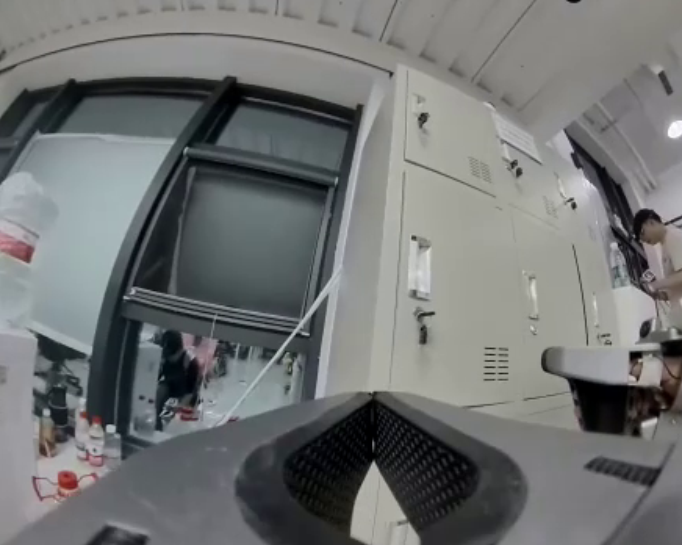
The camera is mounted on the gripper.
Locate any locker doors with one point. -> (455,292)
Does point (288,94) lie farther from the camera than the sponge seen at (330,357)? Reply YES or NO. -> I can't answer that: there isn't a sponge in the photo.
